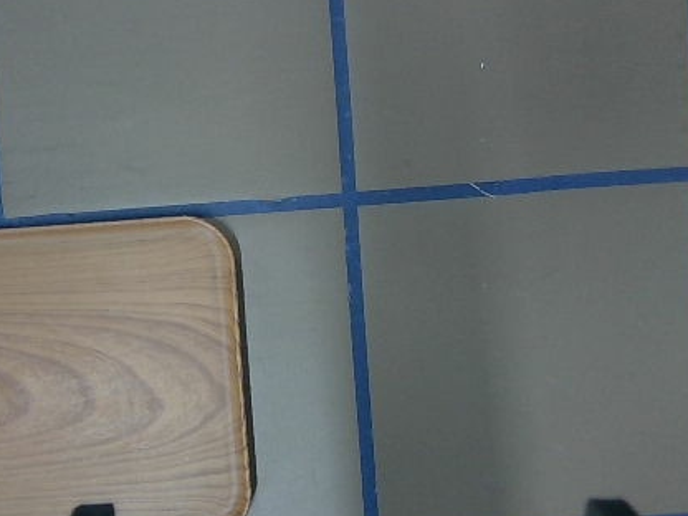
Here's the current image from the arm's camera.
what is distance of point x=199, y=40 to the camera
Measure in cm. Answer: 51.6 centimeters
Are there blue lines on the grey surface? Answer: Yes, blue lines.
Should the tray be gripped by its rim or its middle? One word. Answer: Rim
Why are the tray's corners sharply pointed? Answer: They aren't; the visible corners are rounded.
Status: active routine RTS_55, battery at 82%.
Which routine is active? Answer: The active routine is RTS_55.
